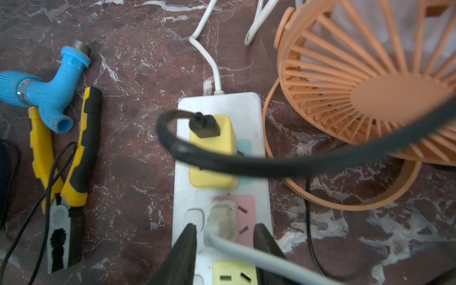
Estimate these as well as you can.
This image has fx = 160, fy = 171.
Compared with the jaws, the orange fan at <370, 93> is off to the right.
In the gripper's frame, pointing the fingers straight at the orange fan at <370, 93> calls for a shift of 8 centimeters to the right and 7 centimeters up.
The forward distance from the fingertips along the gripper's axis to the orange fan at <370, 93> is 3 centimeters.
